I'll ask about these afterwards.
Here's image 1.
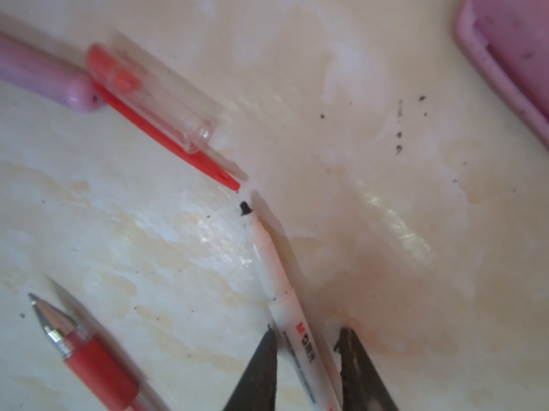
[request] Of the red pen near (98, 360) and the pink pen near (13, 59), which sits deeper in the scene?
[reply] The red pen
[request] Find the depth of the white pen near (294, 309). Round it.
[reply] About 9 centimeters
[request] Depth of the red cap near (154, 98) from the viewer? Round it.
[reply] About 8 centimeters
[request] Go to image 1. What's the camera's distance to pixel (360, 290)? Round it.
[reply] About 9 centimeters
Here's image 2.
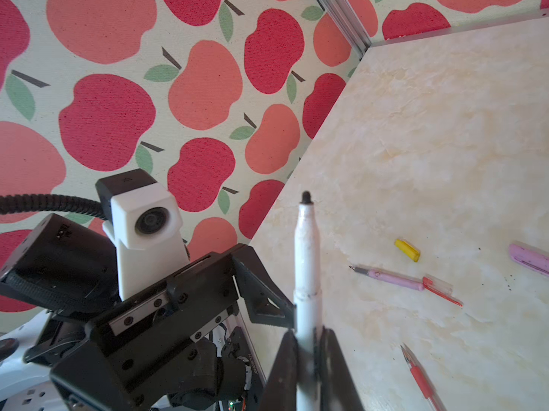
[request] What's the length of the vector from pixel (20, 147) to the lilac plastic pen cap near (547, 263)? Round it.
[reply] About 80 centimeters
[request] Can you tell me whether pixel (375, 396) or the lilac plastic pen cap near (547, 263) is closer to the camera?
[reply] The lilac plastic pen cap near (547, 263)
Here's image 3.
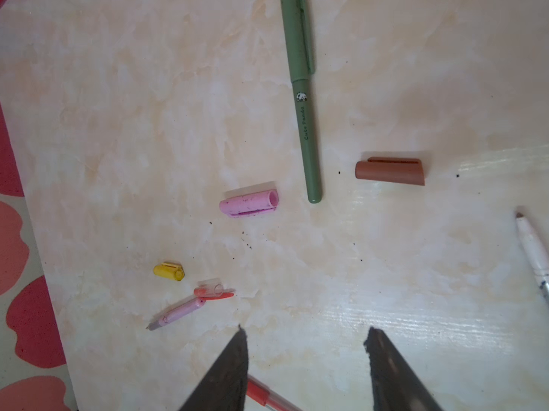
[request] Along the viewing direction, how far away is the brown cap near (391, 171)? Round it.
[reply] About 15 centimeters
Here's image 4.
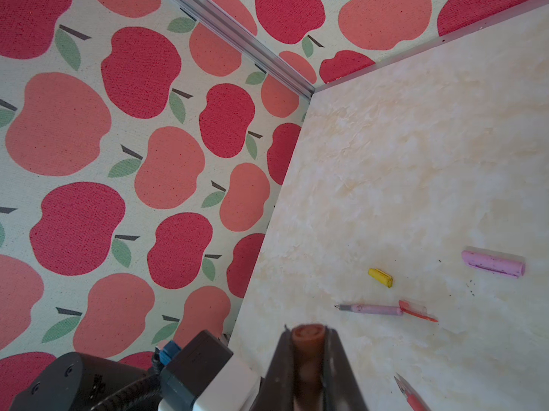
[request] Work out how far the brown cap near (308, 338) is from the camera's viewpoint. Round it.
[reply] About 8 centimeters
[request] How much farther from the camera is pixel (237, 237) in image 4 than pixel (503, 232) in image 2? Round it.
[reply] 48 centimeters
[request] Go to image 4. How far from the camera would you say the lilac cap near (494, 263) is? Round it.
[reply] About 24 centimeters
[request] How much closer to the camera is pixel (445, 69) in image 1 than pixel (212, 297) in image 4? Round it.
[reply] 67 centimeters
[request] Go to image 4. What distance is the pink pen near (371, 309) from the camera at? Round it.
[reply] About 36 centimeters
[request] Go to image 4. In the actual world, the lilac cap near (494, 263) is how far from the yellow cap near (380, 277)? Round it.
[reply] About 15 centimeters
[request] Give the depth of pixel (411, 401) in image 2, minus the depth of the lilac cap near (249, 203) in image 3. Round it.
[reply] 7 centimeters
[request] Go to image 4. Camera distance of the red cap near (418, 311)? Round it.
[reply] About 31 centimeters
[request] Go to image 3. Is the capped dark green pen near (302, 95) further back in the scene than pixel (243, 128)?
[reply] No
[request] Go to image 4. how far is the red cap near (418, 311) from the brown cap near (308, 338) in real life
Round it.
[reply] About 30 centimeters
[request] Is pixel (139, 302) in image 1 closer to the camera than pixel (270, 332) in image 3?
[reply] Yes
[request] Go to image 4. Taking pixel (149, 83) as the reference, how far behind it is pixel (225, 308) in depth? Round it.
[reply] About 15 centimeters
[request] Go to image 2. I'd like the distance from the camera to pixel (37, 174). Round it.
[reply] About 54 centimeters
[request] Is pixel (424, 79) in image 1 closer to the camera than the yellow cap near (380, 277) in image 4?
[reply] Yes
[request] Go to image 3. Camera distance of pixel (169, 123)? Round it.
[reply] About 27 centimeters
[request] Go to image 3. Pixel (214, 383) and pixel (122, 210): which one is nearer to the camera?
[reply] Pixel (214, 383)
